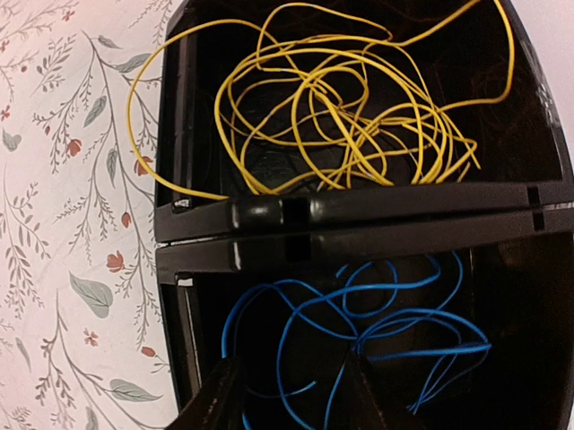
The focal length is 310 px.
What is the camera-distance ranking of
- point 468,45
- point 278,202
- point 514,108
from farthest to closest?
point 468,45 > point 514,108 > point 278,202

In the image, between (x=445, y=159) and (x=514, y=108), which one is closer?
(x=514, y=108)

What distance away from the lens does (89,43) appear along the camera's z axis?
16.4 cm

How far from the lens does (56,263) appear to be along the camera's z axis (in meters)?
0.145

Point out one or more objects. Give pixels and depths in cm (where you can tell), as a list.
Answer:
- blue cable (410, 312)
- yellow cable (341, 98)
- divider (356, 221): 8.1 cm

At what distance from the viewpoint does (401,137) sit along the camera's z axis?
163 millimetres

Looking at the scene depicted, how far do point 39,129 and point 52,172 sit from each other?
3.7cm

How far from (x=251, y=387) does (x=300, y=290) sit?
5.9 cm

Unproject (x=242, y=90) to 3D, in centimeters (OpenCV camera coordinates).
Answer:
(-2.6, -7.0, 16.2)

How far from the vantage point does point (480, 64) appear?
5.24 inches

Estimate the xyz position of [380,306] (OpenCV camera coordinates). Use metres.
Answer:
(0.049, 0.050, 0.153)

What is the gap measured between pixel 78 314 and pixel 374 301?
168 mm

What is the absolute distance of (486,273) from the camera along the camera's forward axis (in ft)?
0.484

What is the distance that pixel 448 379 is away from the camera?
14.9 cm

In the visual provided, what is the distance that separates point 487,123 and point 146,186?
0.619ft

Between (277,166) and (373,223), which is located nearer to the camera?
(373,223)

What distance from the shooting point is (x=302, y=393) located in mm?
143

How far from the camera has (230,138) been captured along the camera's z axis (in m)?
0.158
